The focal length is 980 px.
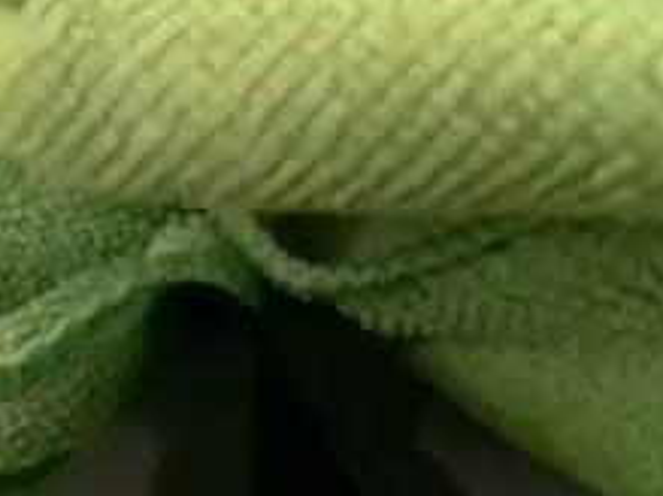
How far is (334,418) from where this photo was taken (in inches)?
2.94

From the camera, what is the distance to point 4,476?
3.56 inches

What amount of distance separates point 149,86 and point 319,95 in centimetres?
1.3

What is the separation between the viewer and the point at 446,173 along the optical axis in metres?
0.075

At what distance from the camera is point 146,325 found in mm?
90

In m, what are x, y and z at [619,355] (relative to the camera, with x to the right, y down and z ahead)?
(0.024, 0.009, 0.090)

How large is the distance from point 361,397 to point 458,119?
0.073 feet

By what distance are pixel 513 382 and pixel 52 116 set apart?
0.047m

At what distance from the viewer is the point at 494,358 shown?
9.2 cm

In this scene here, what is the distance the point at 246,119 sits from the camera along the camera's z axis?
0.072 metres

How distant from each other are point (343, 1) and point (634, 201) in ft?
0.085

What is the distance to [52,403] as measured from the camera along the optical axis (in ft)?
0.292

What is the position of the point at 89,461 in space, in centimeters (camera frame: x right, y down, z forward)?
(-1.6, 1.4, 6.5)

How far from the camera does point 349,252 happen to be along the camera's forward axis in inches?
3.41

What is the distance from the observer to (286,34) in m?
0.071

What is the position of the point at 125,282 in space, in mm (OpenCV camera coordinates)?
(-19, 3, 88)

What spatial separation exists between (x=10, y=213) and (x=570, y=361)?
5.1 centimetres

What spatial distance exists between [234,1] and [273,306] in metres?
0.033
